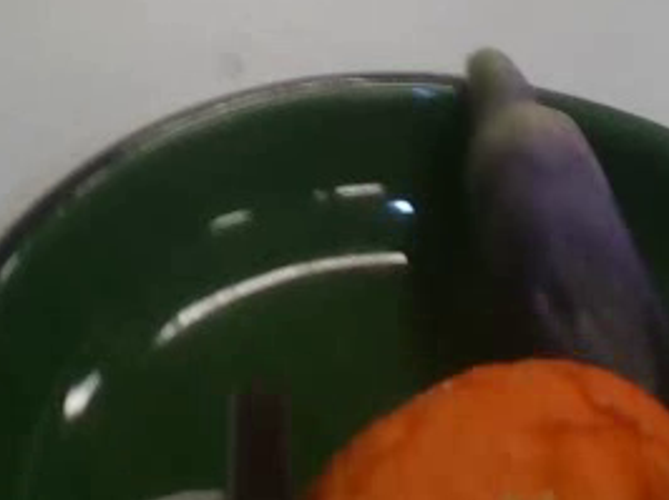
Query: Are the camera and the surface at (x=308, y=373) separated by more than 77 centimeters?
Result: nope
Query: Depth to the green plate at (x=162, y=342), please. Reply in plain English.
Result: The distance from the camera to the green plate at (x=162, y=342) is 32.2 centimeters.
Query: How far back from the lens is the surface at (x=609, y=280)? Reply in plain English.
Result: The depth of the surface at (x=609, y=280) is 30.3 centimeters.
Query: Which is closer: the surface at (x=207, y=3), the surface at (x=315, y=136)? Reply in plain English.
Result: Of the surface at (x=207, y=3) and the surface at (x=315, y=136), the one in front from the camera's view is the surface at (x=315, y=136).
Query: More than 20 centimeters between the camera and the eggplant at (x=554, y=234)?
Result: yep
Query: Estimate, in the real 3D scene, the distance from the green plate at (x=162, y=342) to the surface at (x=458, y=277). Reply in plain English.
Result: The distance separating the green plate at (x=162, y=342) and the surface at (x=458, y=277) is roughly 7.0 centimeters.
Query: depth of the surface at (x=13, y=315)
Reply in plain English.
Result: By my estimate, the surface at (x=13, y=315) is 29.4 centimeters from the camera.
